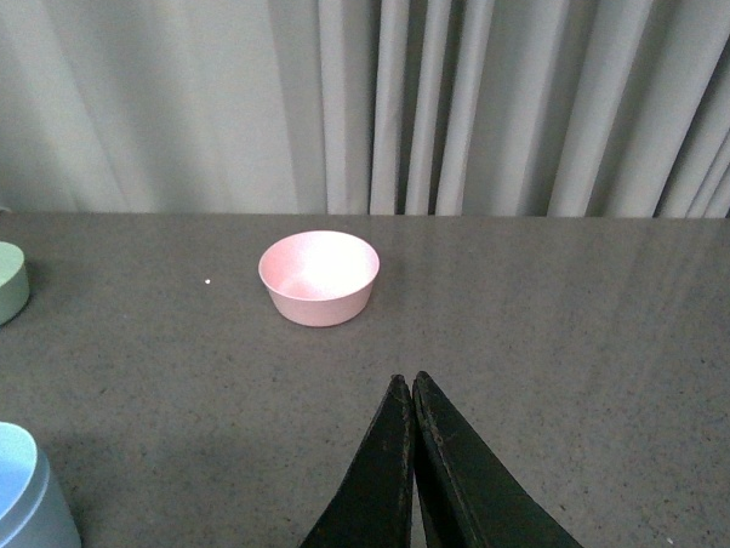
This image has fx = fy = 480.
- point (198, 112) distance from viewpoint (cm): 60.1
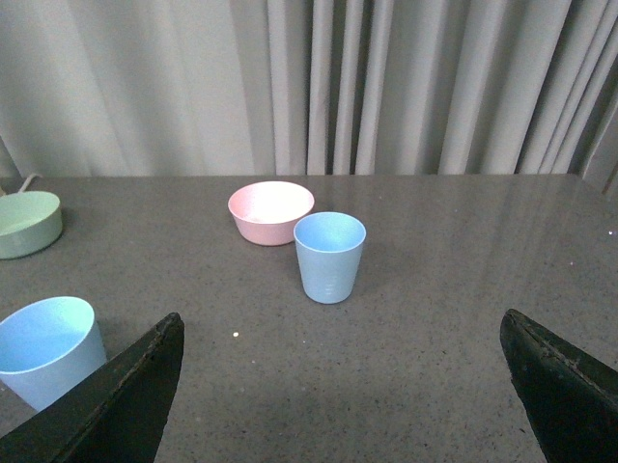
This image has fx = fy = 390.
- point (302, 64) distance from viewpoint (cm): 62.4
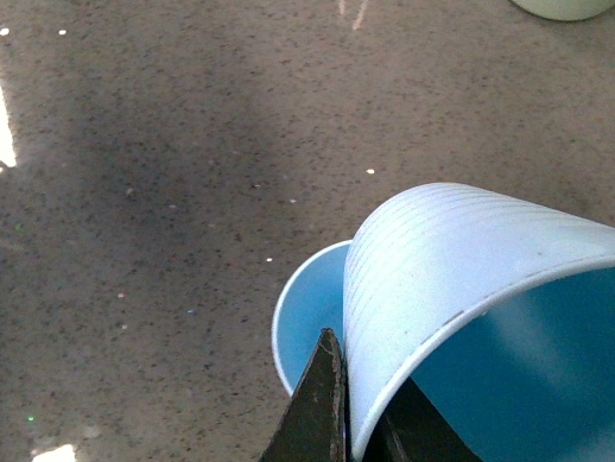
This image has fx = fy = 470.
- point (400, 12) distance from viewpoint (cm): 33.5
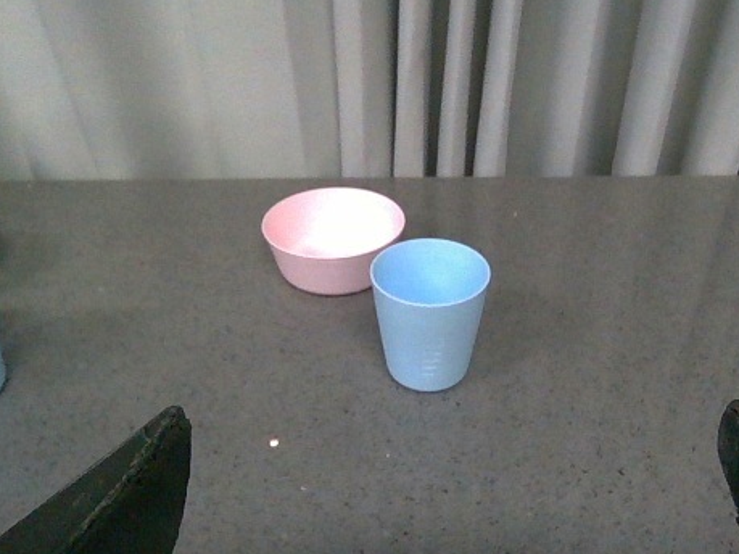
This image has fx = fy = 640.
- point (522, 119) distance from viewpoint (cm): 70.7
